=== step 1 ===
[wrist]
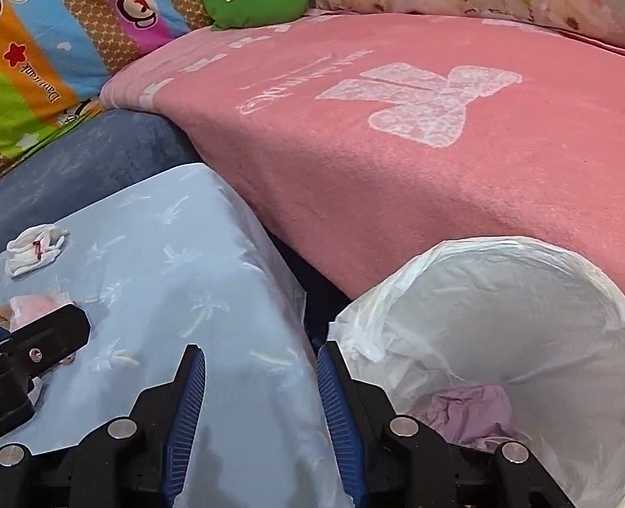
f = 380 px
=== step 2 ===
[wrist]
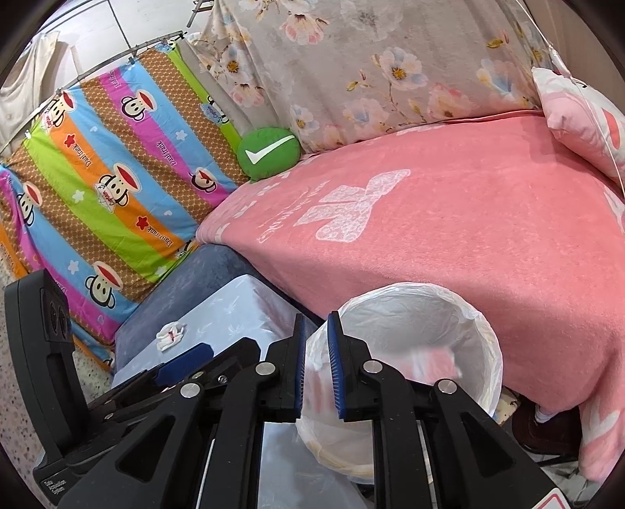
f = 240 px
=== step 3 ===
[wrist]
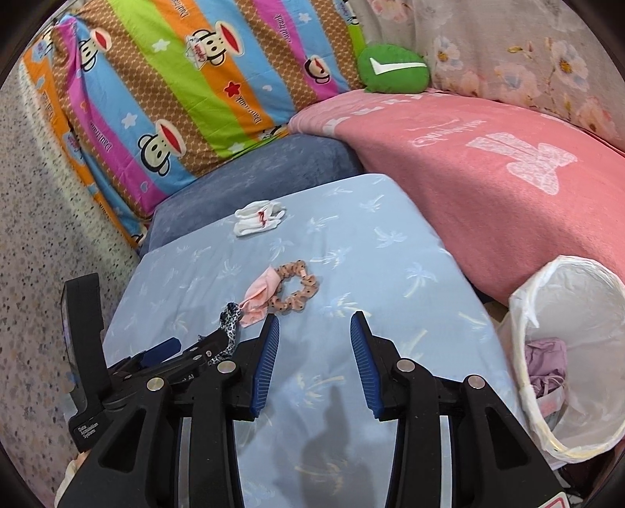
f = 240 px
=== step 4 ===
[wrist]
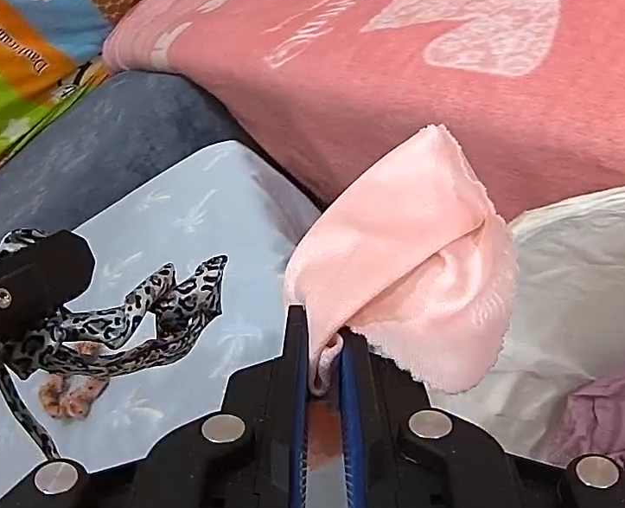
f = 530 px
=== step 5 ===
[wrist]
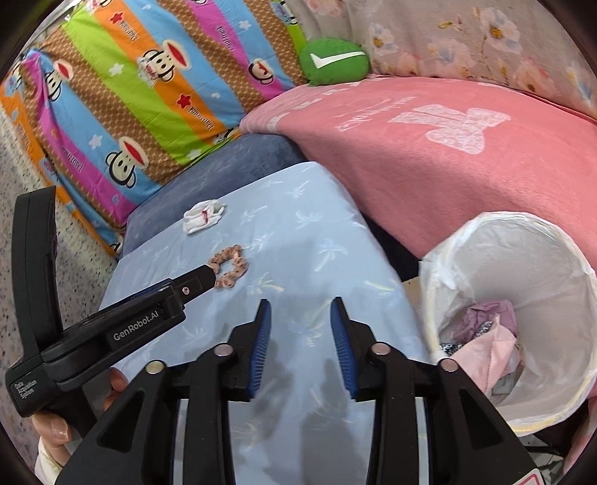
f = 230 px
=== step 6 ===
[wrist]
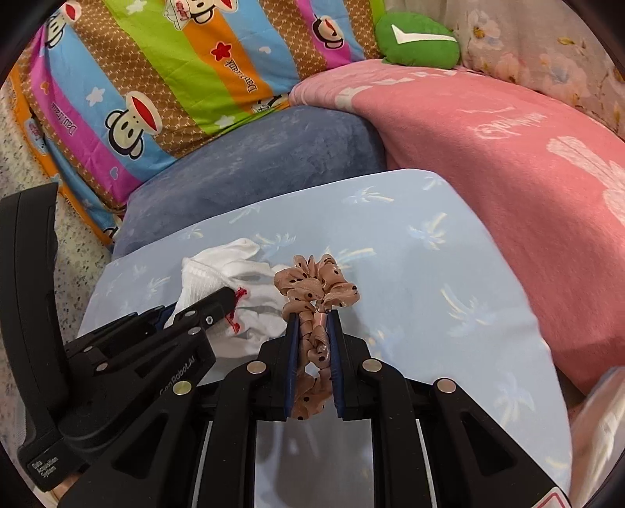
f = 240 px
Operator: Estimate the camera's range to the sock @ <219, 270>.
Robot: roughly 6.6 inches
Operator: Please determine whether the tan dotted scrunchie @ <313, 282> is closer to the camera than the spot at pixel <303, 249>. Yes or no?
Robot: yes
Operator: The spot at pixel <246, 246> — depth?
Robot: roughly 6.9 inches
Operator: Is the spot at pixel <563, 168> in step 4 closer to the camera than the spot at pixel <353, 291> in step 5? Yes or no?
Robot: no
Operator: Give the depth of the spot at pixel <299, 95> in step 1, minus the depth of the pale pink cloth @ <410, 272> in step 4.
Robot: 15.2 inches
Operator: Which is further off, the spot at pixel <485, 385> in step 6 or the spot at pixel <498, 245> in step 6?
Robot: the spot at pixel <498, 245> in step 6
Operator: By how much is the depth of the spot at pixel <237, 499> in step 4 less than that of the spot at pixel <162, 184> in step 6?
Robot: 19.9 inches
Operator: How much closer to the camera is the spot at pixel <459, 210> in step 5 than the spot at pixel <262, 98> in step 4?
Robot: 12.5 inches
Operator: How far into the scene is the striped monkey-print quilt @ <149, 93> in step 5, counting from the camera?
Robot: roughly 24.4 inches
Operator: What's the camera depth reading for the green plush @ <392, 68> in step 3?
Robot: roughly 32.0 inches
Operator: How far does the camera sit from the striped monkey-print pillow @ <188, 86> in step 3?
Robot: roughly 24.4 inches
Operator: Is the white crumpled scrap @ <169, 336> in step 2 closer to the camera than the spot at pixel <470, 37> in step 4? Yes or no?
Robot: no
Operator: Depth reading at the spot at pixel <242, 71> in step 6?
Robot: roughly 22.3 inches
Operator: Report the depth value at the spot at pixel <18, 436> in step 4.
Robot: roughly 15.5 inches
